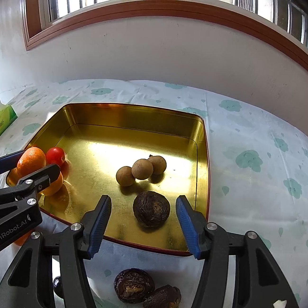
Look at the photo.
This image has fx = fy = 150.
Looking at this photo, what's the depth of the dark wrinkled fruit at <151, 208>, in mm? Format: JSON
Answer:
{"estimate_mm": 132}
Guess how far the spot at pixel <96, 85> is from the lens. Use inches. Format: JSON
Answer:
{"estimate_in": 14.8}
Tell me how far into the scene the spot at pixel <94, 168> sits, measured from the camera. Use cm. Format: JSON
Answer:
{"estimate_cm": 19.1}
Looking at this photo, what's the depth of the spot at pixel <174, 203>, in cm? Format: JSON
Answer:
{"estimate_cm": 16.3}
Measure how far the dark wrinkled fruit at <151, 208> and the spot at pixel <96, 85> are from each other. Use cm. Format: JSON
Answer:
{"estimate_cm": 39.1}
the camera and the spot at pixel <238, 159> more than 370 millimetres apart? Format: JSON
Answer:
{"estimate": false}
